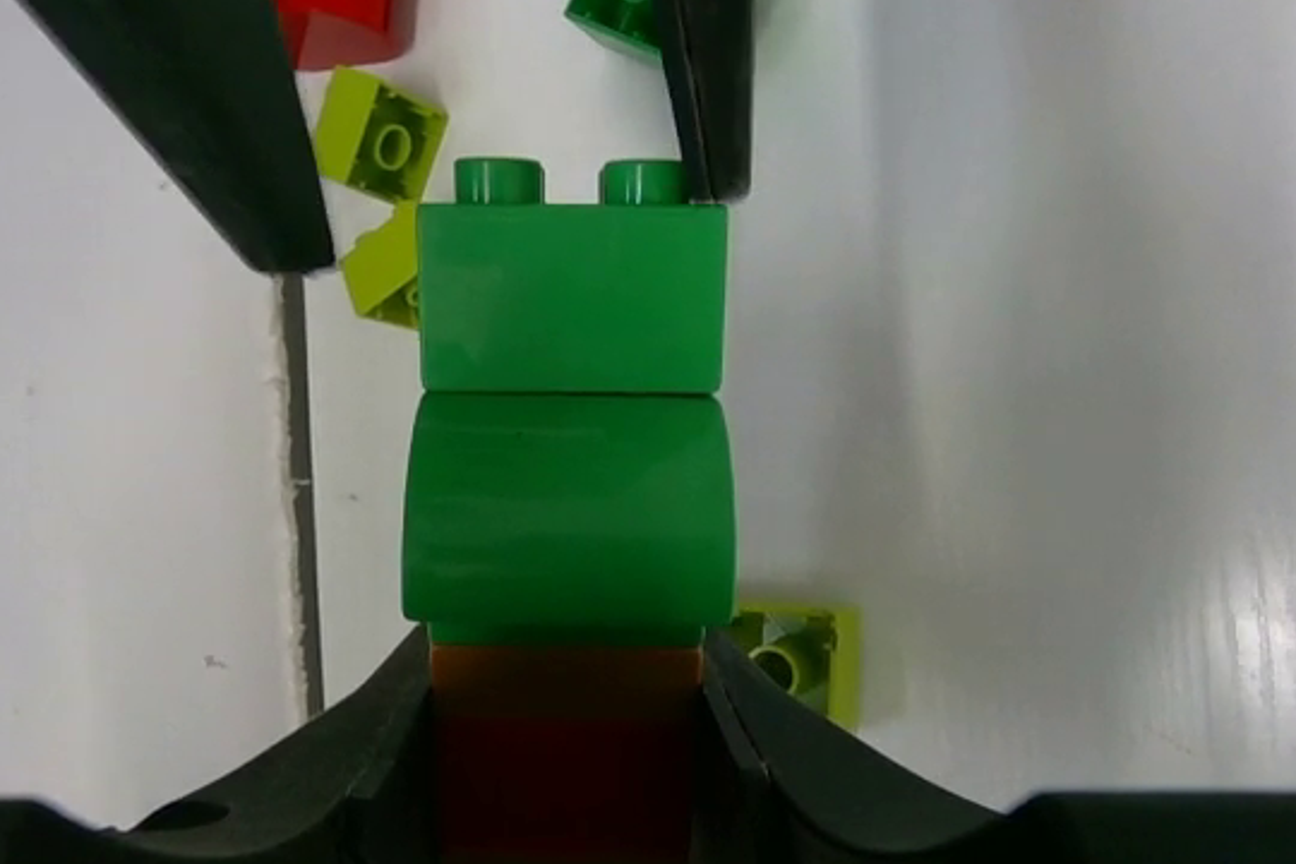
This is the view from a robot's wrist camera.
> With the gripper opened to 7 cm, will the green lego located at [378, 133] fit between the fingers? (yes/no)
Yes.
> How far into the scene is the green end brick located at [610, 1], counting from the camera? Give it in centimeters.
24 cm.
